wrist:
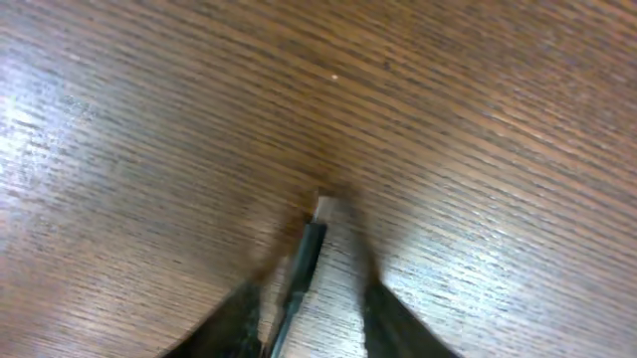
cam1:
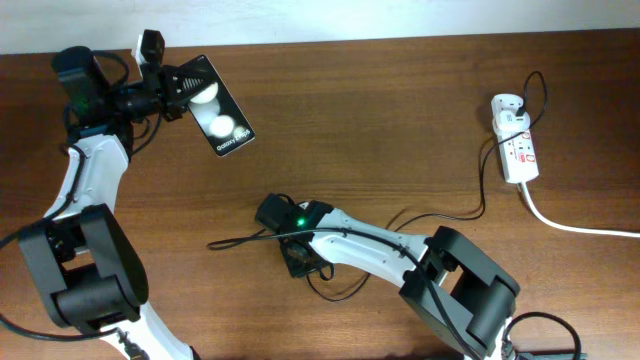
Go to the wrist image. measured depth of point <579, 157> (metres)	0.08
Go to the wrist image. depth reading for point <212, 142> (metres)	0.08
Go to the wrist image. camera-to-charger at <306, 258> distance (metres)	0.09
